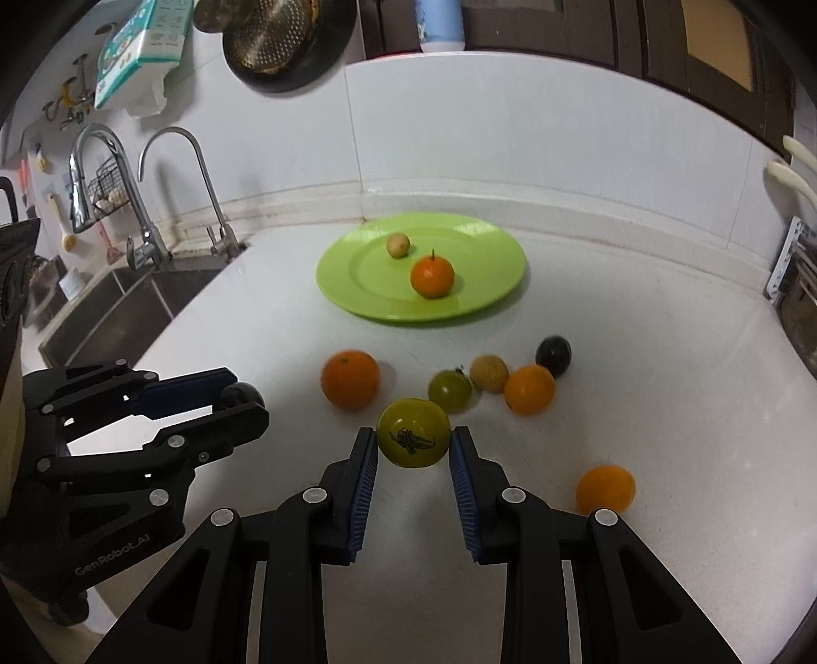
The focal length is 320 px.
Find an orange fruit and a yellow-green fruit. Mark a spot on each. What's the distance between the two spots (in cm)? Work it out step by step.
Orange fruit: pixel (350, 377), depth ≈ 19.5 cm
Yellow-green fruit: pixel (489, 372), depth ≈ 20.0 cm
Gap across the image ≈ 8.9 cm
Depth gap = 20.0 - 19.5 = 0.5 cm
Total distance = √(gap across the image² + depth gap²) = √(8.9² + 0.5²) = 8.9 cm
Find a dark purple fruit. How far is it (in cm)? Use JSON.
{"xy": [554, 353], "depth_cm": 20.4}
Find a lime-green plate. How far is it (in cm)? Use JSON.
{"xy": [356, 275], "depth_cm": 31.9}
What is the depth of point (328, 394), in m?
0.200
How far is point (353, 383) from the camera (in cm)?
19.4
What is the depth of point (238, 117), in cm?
35.0
